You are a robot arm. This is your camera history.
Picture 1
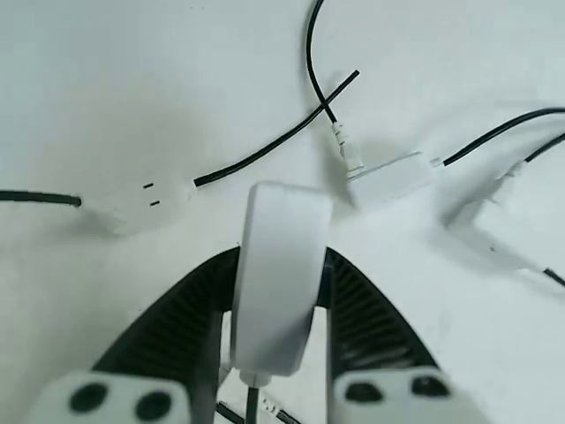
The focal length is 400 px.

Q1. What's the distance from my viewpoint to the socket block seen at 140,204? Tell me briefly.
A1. Around 237mm.

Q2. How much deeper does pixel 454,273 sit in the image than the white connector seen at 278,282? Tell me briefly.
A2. That's about 142mm.

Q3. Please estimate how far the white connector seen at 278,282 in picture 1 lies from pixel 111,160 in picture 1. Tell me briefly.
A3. Estimated: 193mm.

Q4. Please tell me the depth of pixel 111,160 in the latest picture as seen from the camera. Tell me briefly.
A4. Around 261mm.

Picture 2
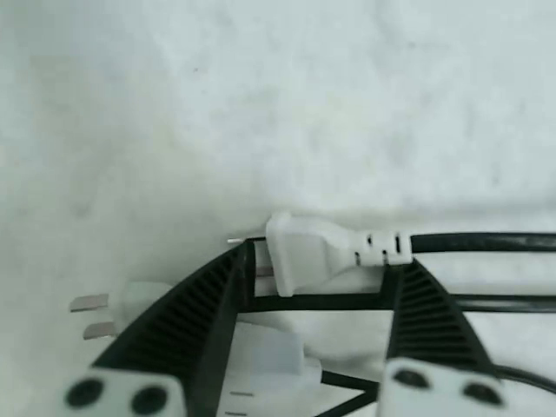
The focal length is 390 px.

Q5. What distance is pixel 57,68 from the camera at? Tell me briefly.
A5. About 116mm from the camera.

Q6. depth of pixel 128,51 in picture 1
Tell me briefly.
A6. That's 272mm.

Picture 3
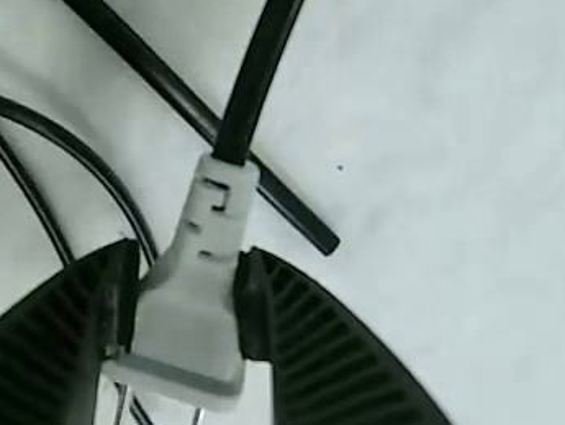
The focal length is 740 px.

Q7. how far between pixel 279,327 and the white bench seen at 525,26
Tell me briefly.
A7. It's about 80mm.

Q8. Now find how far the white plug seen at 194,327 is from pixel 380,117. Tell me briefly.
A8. The distance is about 64mm.

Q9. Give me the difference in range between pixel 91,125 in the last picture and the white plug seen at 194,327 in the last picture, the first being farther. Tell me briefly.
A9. Close to 36mm.

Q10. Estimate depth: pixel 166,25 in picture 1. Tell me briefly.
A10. I'd say 275mm.

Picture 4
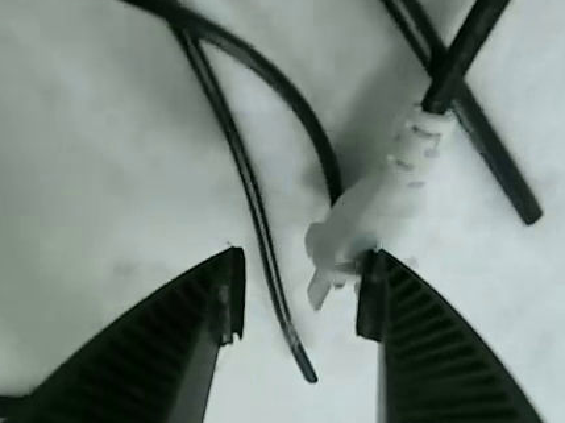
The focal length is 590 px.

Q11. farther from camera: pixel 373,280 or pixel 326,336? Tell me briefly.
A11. Pixel 326,336 lies farther out.

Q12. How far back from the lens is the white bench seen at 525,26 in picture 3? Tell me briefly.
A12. Estimated at 147mm.

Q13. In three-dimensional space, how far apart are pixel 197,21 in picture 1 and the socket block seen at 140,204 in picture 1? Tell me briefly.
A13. Close to 135mm.

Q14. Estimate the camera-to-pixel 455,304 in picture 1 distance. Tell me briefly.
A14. About 254mm.

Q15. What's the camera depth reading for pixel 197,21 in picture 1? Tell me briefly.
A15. Its depth is about 275mm.

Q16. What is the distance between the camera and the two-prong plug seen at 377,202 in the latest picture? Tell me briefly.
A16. It's 126mm away.

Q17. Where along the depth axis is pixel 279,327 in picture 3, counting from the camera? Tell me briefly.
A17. Roughly 110mm.

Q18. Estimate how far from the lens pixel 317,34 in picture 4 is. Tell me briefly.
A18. Depth: 115mm.

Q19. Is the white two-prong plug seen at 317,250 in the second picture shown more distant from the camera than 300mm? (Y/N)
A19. N

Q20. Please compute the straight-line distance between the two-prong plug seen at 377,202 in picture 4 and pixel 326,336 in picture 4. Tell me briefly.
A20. That's roughly 64mm.

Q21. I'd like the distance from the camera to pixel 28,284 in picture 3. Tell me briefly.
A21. Somewhere near 182mm.

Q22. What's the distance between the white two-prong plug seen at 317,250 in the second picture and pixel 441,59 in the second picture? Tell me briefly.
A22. I get 66mm.

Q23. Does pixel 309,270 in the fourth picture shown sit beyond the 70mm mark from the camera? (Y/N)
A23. Y

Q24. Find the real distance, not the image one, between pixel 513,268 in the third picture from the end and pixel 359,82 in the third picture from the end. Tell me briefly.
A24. Somewhere around 78mm.

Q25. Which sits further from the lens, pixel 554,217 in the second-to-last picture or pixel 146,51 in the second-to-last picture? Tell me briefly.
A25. Pixel 554,217 in the second-to-last picture.

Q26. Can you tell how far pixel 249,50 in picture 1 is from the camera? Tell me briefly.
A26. I'd estimate 273mm.

